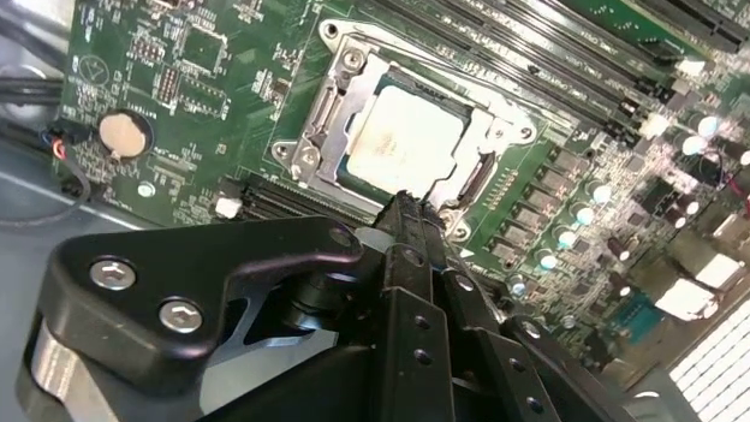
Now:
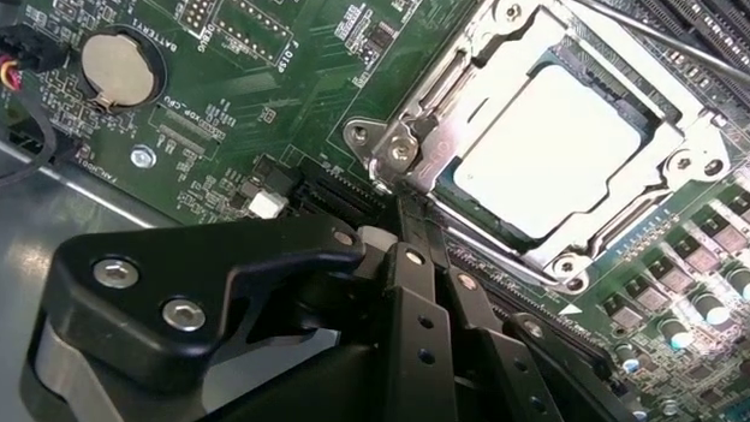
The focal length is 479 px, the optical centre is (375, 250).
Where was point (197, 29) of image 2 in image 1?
[167, 102]
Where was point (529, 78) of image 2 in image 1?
[376, 96]
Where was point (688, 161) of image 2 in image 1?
[501, 132]
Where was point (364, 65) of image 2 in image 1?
[275, 106]
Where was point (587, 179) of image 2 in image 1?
[436, 155]
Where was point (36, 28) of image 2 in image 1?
[70, 118]
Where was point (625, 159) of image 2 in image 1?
[458, 137]
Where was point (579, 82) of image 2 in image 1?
[410, 93]
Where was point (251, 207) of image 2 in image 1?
[217, 210]
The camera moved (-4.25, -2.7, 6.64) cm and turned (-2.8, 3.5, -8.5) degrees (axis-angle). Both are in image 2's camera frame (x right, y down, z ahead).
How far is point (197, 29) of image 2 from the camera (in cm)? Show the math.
In image 1: (167, 102)
Lens distortion: small
With the camera's turn undone = (167, 102) rotated by (2.8, -3.5, 8.5) degrees = (155, 38)
Parallax in x = 155 - 197 = -42 px
Pixels from centre = 155 - 375 = -220 px
Depth = (focal length * move right - pixels from centre * move ahead) / parallax = (479 * (-4.25) - (-220) * 6.64) / (-42) = (-2035.75 - (-1460.8)) / (-42) = -574.95 / (-42) = 13.7 cm
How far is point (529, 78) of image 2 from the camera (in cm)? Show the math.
In image 1: (376, 96)
Lens distortion: small
With the camera's turn undone = (376, 96) rotated by (2.8, -3.5, 8.5) degrees = (372, 69)
Parallax in x = 372 - 529 = -157 px
Pixels from centre = 372 - 375 = -3 px
Depth = (focal length * move right - pixels from centre * move ahead) / parallax = (479 * (-4.25) - (-3) * 6.64) / (-157) = (-2035.75 - (-19.92)) / (-157) = -2015.83 / (-157) = 12.8 cm
